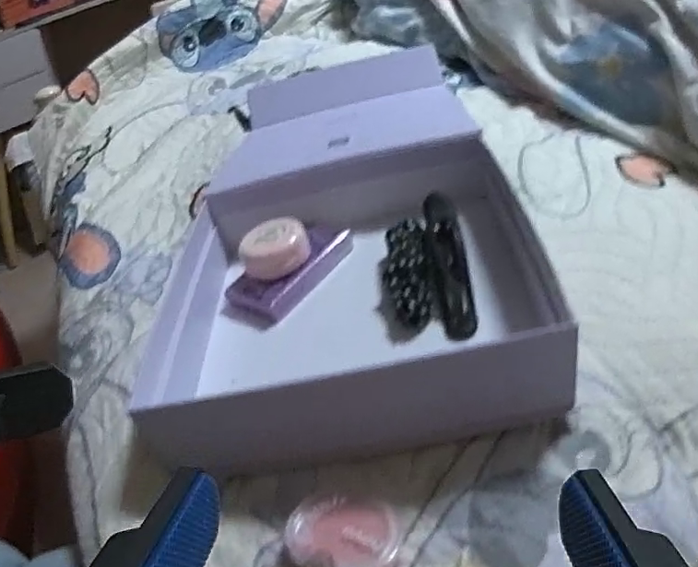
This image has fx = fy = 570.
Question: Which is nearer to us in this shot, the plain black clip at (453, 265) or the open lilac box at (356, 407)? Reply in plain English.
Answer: Of the two, the plain black clip at (453, 265) and the open lilac box at (356, 407), the one nearest the camera is the open lilac box.

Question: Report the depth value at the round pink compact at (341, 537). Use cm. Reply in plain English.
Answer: In this image, the depth of the round pink compact at (341, 537) is roughly 24.1 cm.

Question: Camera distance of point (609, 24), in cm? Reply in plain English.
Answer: Point (609, 24) appears at a camera distance of 47.9 cm.

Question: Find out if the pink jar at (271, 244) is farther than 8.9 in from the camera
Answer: Yes.

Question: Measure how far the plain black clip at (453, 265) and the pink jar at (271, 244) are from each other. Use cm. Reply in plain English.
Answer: The plain black clip at (453, 265) and the pink jar at (271, 244) are 12.6 cm apart.

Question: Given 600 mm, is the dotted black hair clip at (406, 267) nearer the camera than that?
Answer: Yes.

